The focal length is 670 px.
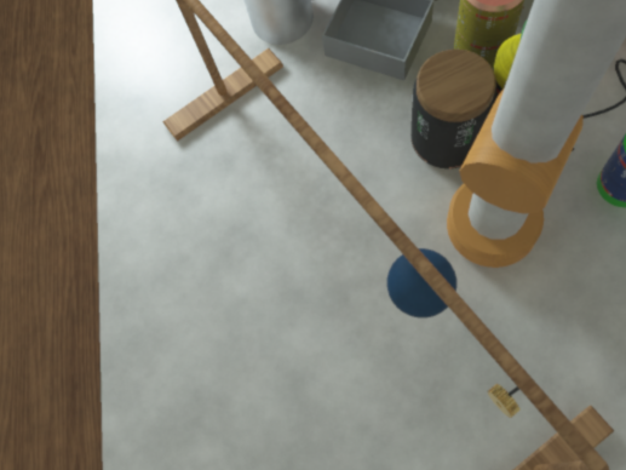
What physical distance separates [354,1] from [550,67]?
0.490 metres

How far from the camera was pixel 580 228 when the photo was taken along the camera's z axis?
70.8 centimetres

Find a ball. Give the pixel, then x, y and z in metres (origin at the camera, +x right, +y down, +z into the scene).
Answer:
(415, 286), at (0.080, 0.040, 0.517)

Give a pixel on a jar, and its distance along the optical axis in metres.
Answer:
[451, 105], 0.643 metres

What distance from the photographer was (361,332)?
697 mm

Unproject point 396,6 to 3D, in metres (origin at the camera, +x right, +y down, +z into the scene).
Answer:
(0.103, -0.282, 0.820)

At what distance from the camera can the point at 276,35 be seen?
81.7cm

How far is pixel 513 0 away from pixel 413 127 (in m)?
0.161

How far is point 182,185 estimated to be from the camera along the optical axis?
30.75 inches

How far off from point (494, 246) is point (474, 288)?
0.053 metres

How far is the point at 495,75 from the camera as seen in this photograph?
66.7 centimetres

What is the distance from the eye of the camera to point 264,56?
816mm

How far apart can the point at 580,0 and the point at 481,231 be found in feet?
1.168

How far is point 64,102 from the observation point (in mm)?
1924

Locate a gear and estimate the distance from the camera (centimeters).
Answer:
(504, 400), 52.4 centimeters

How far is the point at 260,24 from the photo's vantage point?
0.805 meters

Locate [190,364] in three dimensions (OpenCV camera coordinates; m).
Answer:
(-0.130, 0.137, 0.707)
